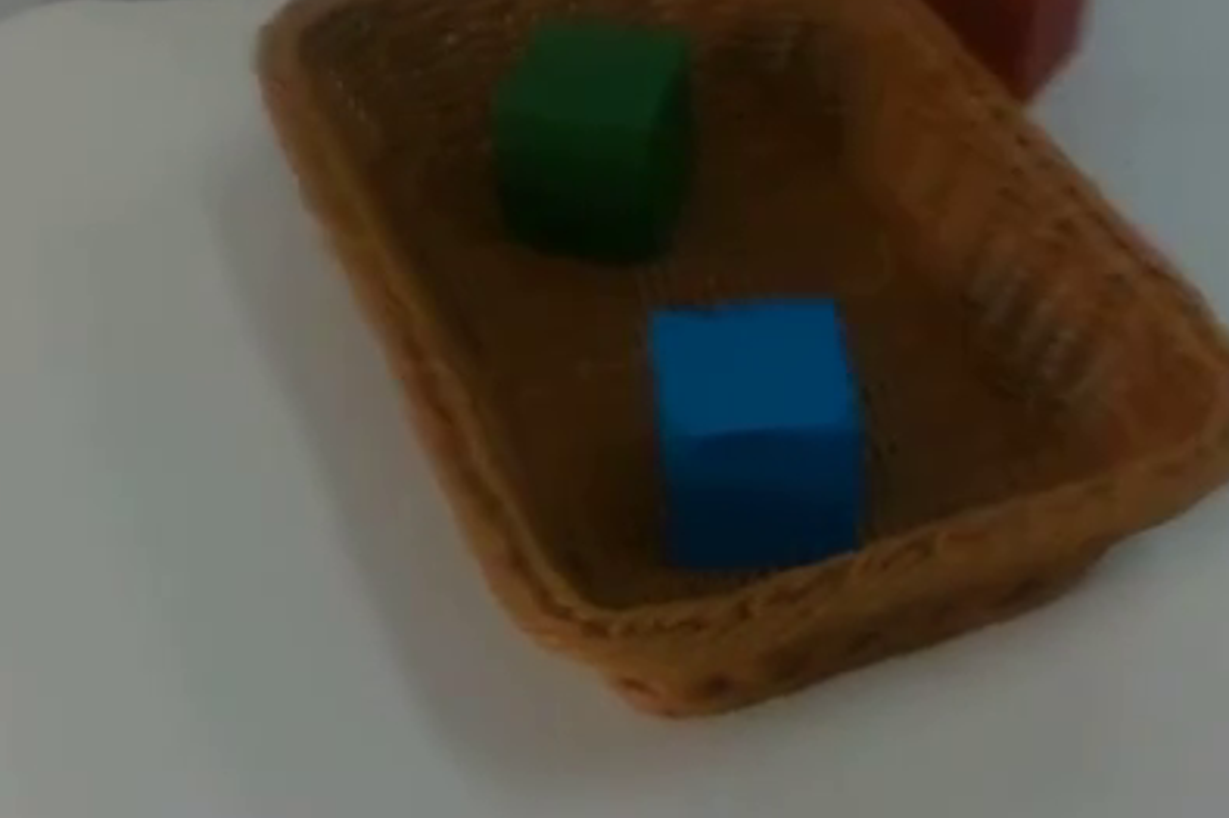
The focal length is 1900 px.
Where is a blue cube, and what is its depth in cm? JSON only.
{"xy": [760, 415], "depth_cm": 47.6}
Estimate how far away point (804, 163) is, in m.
0.618
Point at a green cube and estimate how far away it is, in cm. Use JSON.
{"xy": [592, 107], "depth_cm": 56.0}
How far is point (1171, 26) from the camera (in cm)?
67.1
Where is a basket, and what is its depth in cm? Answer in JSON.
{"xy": [1056, 393], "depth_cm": 52.6}
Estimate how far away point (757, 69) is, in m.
0.641
